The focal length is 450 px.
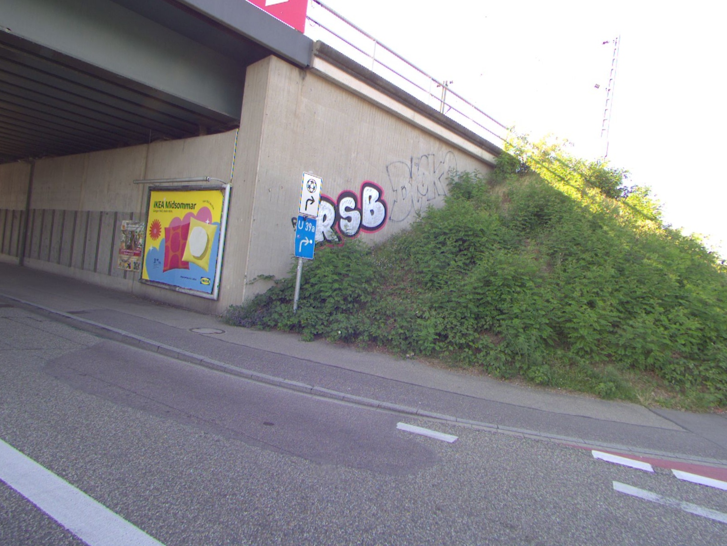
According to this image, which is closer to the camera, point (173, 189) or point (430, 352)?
point (430, 352)

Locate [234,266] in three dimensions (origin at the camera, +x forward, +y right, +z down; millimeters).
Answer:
(10805, -3114, -146)

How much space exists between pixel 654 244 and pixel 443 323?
584cm

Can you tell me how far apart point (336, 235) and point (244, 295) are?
3033 millimetres

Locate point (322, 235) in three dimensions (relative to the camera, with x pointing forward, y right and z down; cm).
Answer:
(1202, -110, -98)

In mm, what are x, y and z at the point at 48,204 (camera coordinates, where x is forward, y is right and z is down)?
(18207, -12696, -2666)

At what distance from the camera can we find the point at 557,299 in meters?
9.83

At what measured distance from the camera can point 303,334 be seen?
9484 mm

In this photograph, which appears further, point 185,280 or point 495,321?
point 185,280

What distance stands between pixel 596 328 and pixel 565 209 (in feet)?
16.0

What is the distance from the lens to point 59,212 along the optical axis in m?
17.5

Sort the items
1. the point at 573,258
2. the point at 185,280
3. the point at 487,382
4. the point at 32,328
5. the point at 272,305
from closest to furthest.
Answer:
the point at 487,382 < the point at 32,328 < the point at 573,258 < the point at 272,305 < the point at 185,280

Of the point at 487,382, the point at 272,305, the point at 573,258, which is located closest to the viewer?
the point at 487,382

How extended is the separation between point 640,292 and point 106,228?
50.7ft

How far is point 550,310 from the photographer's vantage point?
8.53 m

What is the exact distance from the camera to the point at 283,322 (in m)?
9.70

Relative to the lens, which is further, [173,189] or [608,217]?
[173,189]

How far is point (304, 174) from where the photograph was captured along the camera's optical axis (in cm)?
999

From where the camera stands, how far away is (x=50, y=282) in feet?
48.6

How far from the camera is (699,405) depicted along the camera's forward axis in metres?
7.30

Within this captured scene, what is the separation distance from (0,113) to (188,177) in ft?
23.8

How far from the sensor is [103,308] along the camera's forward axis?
10519mm

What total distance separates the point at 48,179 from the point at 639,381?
70.1ft
